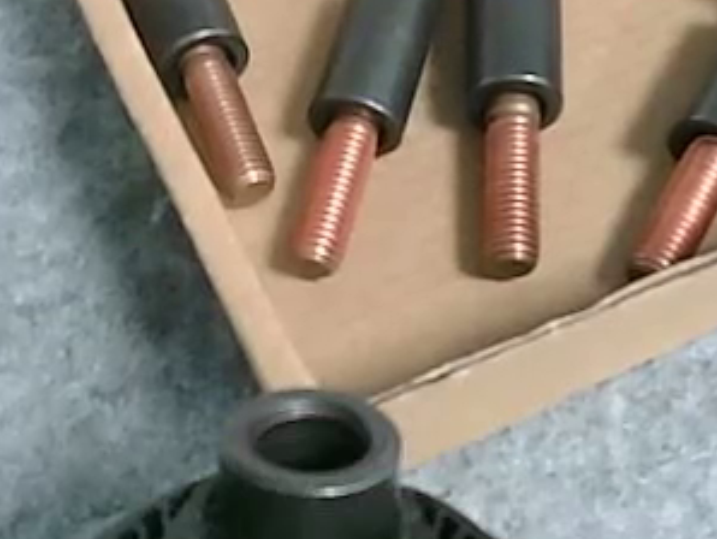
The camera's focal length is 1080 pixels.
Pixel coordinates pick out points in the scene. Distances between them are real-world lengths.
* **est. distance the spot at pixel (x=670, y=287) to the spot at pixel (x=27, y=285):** 4.3 inches
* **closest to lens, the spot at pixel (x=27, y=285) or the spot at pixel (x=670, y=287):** the spot at pixel (x=670, y=287)
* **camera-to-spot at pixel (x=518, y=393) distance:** 6.2 inches
